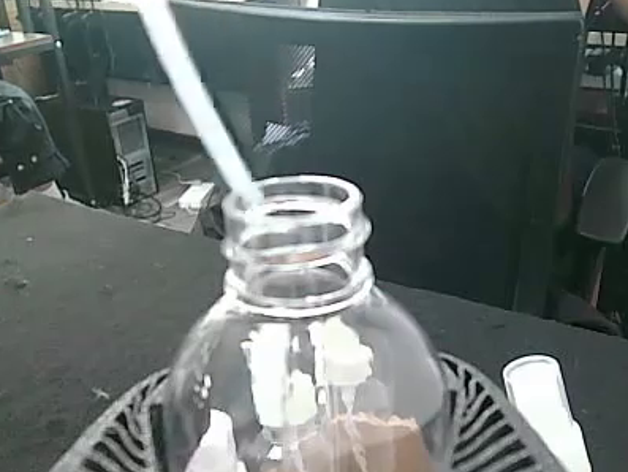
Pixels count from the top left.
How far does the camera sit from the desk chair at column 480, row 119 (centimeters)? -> 68.0 centimeters.
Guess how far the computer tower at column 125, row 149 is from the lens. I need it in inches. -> 92.8 inches.
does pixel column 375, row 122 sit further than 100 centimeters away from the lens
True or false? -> False.
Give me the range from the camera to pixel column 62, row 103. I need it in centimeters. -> 222.2 centimeters.
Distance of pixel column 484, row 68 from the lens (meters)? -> 0.653 meters.
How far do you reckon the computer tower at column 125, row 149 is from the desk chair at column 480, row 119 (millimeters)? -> 1850 millimeters.
